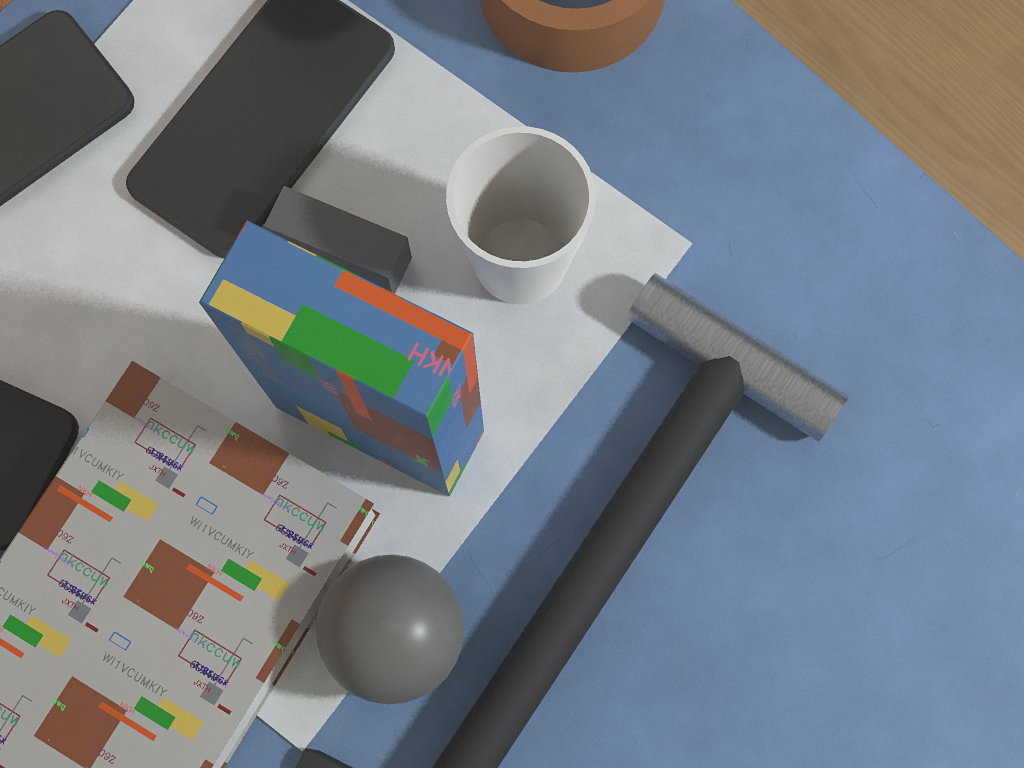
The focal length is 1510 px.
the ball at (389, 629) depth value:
649 millimeters.
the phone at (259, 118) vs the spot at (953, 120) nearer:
The phone at (259, 118).
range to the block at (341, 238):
726 millimeters.
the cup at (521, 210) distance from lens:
748 millimeters.
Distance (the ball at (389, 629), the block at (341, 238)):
194 millimeters.
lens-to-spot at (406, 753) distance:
704 millimeters.
